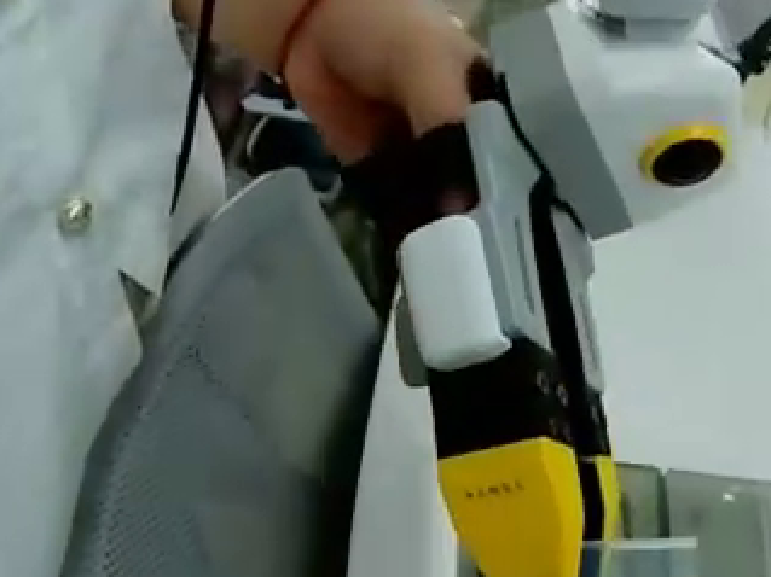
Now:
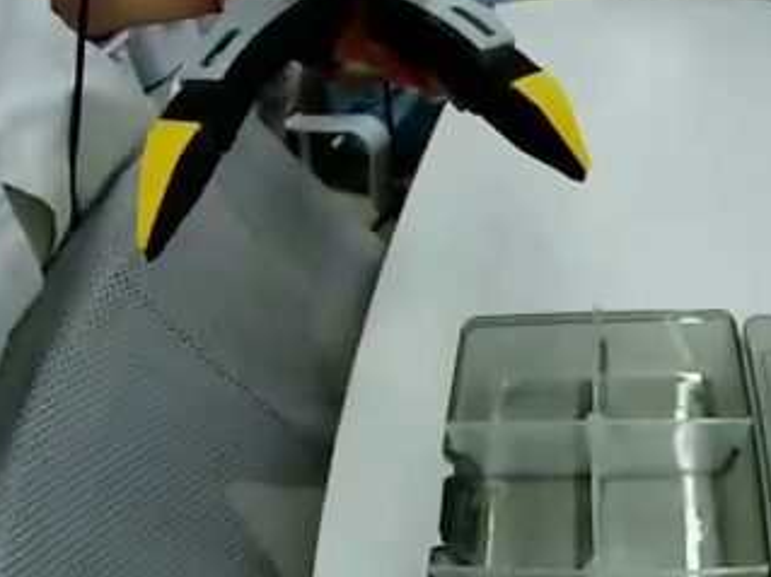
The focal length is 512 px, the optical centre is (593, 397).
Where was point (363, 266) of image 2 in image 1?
[365, 338]
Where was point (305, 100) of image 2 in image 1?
[260, 82]
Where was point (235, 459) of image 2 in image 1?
[270, 514]
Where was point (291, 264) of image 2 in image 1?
[319, 340]
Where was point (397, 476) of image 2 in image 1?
[410, 541]
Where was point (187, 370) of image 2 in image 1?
[239, 437]
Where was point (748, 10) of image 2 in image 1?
hidden
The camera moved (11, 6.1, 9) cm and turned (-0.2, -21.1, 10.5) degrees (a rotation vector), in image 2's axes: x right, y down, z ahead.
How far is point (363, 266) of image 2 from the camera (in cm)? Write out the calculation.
Match in image 1: (365, 338)
Lens distortion: too large to triangulate
Estimated depth: about 29.5 cm
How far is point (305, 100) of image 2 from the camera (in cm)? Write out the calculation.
Match in image 1: (260, 82)
Lens distortion: too large to triangulate
Estimated depth: about 69.0 cm
